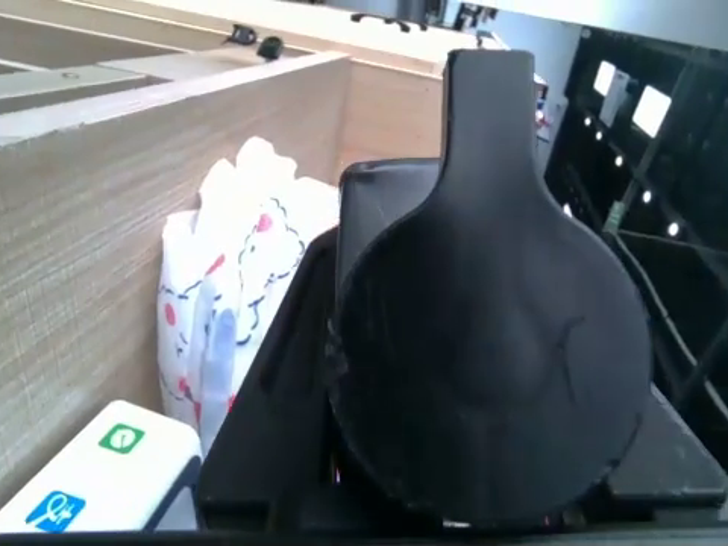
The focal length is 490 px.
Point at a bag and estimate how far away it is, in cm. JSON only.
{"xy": [234, 243], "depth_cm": 30.7}
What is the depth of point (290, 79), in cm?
45.7
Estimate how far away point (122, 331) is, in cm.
27.7
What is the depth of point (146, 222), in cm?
27.5
